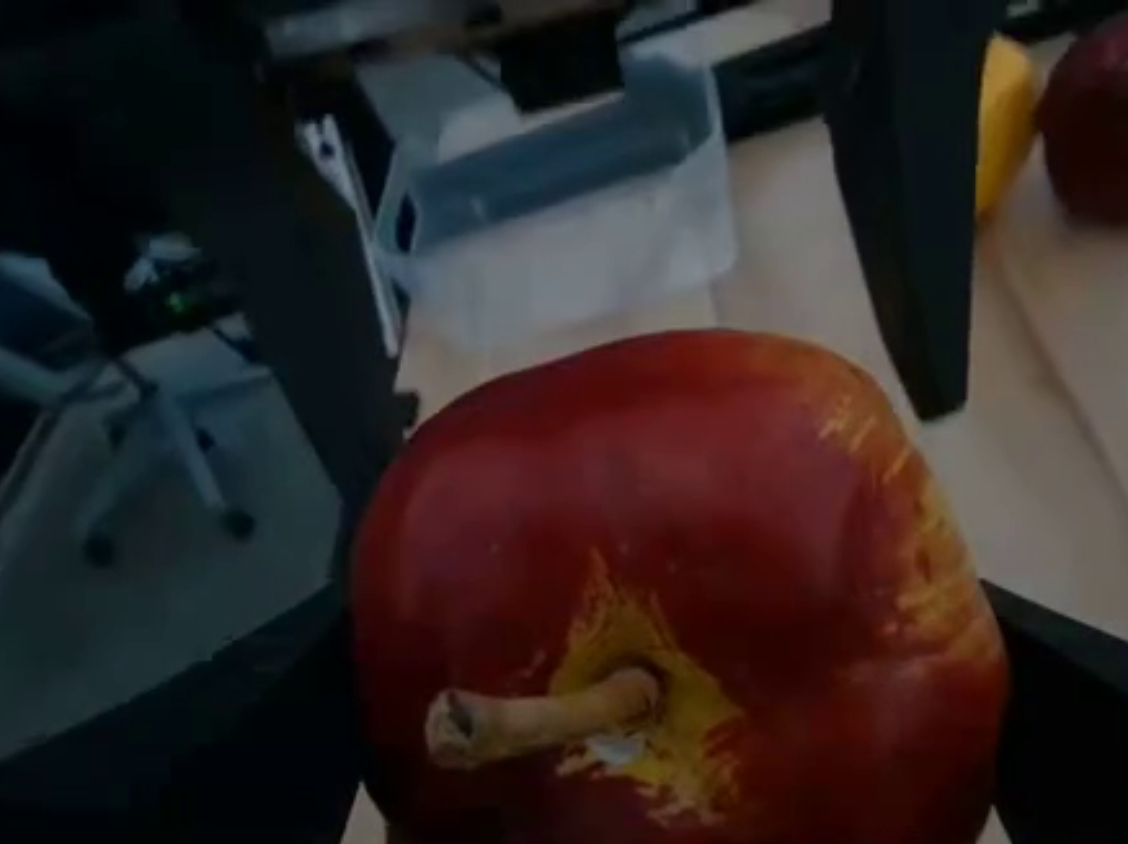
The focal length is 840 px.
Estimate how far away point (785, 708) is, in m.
0.077
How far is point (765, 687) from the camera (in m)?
0.078
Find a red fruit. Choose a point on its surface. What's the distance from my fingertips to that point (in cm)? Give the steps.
Where the fingertips would meet: at (671, 614), depth ≈ 10.9 cm
Red fruit: at (662, 556), depth ≈ 7.7 cm
Ahead = object depth − fingertip depth = 7.7 − 10.9 = -3.2 cm
Right of the fingertips ≈ -0.4 cm
Down from the fingertips ≈ -1.1 cm
Straight-line distance = √(ahead² + right² + down²) = √((-3.2)² + (-0.4)² + (-1.1)²) = 3.4 cm
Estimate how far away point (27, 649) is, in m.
1.806
